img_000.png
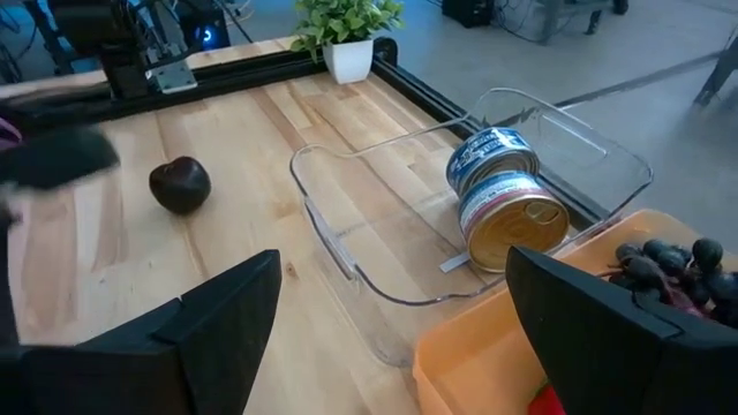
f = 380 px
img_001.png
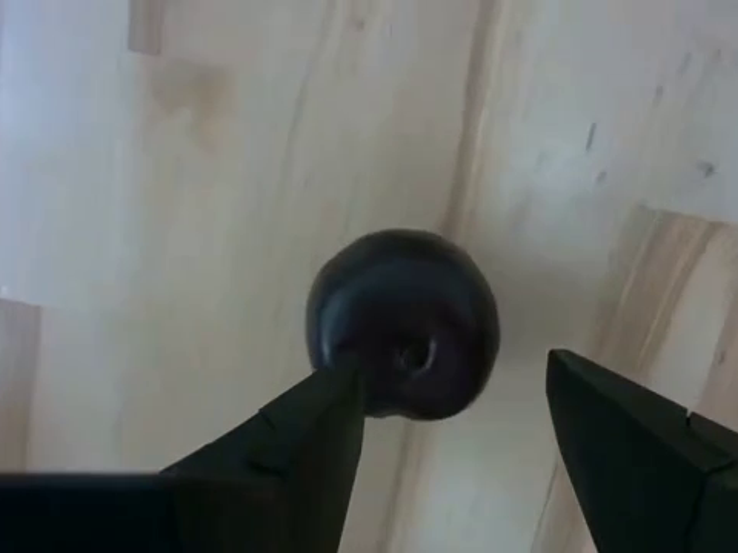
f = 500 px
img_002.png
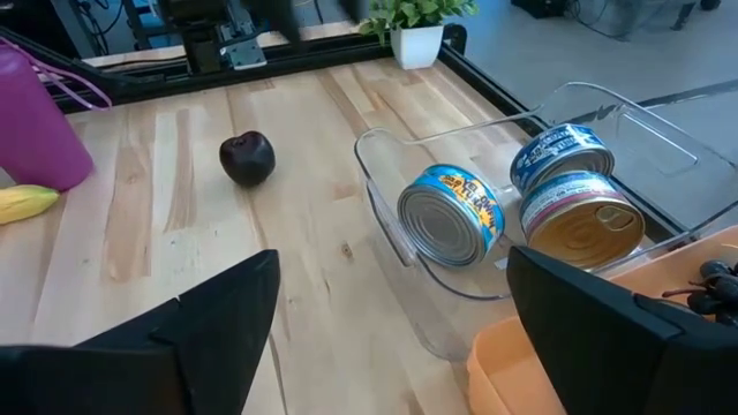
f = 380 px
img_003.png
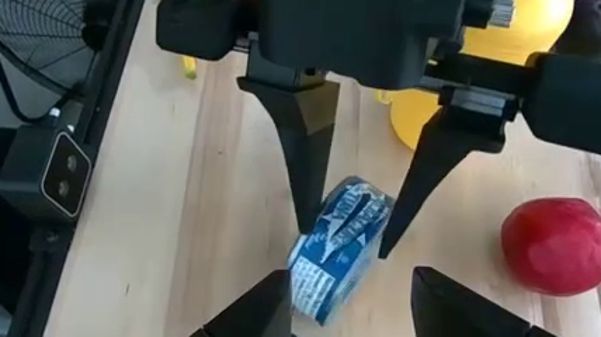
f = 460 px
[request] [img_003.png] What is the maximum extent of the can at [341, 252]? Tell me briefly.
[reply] around 0.078m
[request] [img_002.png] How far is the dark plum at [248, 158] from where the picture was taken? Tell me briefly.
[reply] It's roughly 0.381m from the lens.
